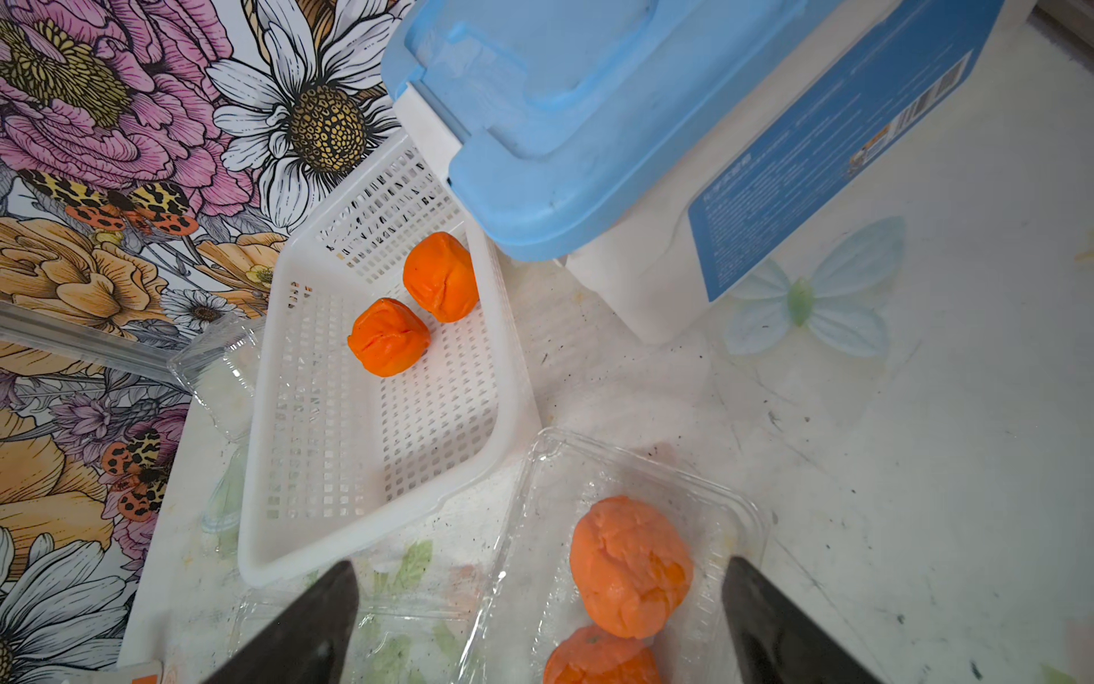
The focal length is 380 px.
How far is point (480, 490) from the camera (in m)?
0.326
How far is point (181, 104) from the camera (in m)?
0.396
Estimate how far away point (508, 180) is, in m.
0.143
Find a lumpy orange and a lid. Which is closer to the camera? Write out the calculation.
Lumpy orange: at (632, 566), depth ≈ 19.4 cm
Lid: at (575, 93), depth ≈ 14.4 cm
Depths: 14.4 < 19.4
Closer to the camera: lid
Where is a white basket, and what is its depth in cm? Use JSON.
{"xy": [366, 445], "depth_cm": 39.6}
